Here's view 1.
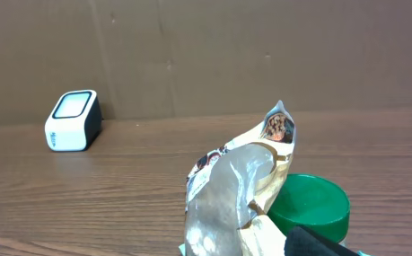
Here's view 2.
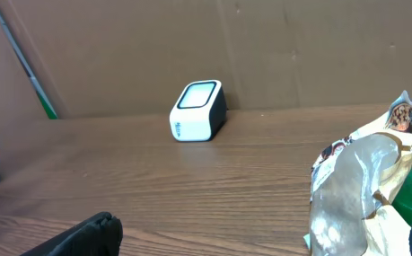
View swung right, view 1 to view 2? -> no
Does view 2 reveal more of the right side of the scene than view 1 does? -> no
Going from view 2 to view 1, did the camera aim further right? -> yes
